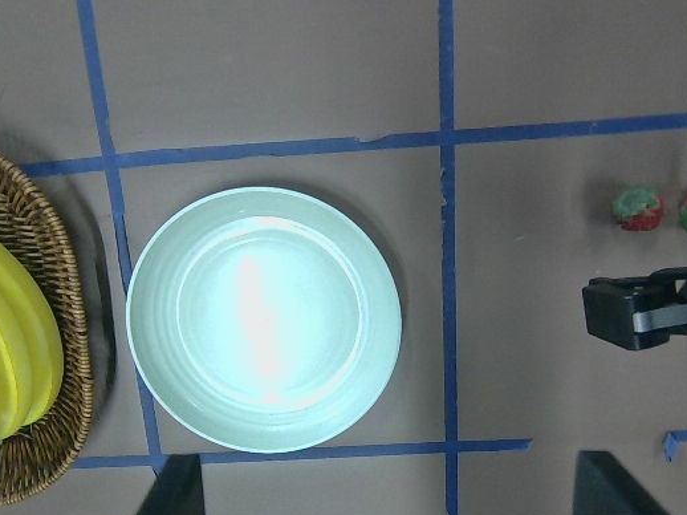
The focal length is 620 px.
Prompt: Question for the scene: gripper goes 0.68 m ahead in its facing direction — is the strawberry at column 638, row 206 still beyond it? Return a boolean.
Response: false

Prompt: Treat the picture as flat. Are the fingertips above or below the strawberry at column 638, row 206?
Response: below

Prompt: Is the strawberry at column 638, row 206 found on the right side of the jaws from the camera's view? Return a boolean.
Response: true

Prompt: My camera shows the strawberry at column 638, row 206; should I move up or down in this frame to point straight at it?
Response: up

